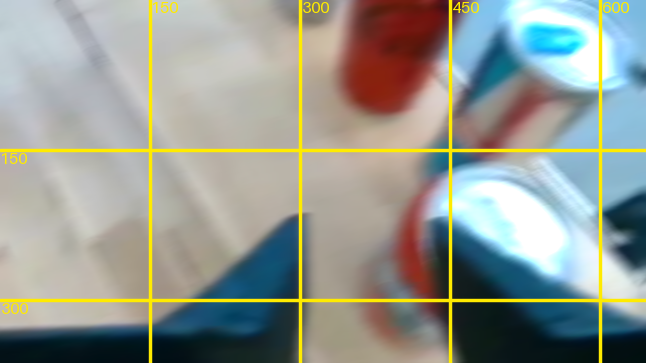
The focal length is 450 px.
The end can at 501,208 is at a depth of 0.159m.
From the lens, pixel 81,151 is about 0.333m away.
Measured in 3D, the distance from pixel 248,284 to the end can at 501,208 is 0.117m.
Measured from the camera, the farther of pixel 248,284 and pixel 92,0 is pixel 92,0.
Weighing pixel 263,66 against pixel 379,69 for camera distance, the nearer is pixel 379,69.
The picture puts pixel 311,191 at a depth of 0.288m.
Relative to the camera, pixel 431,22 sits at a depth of 0.223m.
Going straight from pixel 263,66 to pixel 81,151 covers 0.150m.
